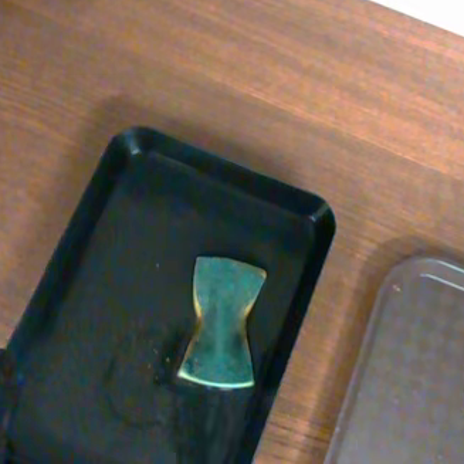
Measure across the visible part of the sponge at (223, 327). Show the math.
Actual size ≈ 9.6 cm
Opposite edges: (214, 386), (234, 260)
Size in the image = √((234 - 214)² + (386 - 260)²) = 128 px
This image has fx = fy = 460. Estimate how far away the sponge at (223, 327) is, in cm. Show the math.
Depth = focal length · actual size / size in the image = 460 · 9.6 / 128 = 34.5 cm
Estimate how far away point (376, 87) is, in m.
0.44
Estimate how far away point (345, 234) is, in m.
0.40
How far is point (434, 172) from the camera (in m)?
0.42
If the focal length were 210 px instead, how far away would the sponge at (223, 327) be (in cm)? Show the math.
Depth = focal length · actual size / size in the image = 210 · 9.6 / 128 = 15.8 cm
